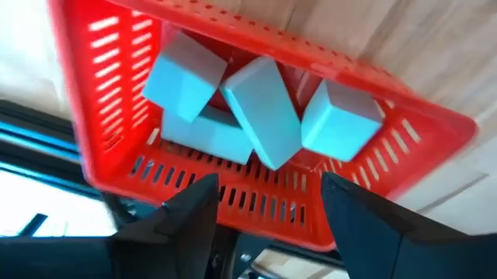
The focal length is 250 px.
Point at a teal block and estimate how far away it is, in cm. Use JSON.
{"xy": [252, 89], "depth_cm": 12.8}
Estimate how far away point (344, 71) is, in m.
0.086
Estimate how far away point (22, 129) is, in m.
0.189
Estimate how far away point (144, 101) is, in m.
0.155
